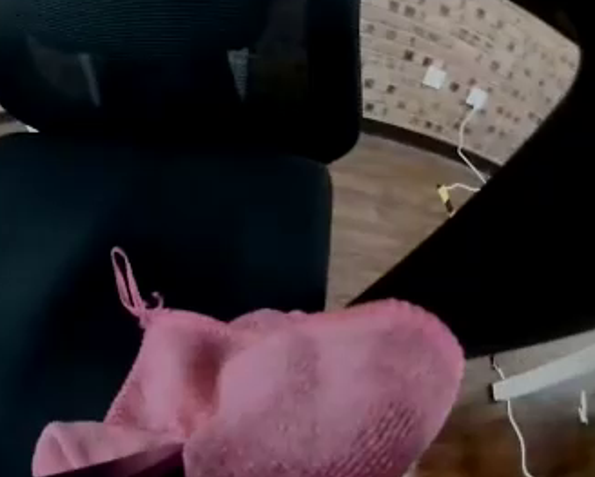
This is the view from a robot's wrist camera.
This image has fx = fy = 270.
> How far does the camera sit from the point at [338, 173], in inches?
About 48.1 in.
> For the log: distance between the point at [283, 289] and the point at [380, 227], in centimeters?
Roughly 91.9 cm.
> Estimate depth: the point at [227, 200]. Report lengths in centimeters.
Depth: 23.3 cm.
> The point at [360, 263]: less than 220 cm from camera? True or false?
True
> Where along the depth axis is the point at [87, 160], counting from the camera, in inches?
It's roughly 9.1 in from the lens.
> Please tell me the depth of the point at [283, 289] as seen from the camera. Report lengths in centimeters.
About 19.6 cm from the camera.
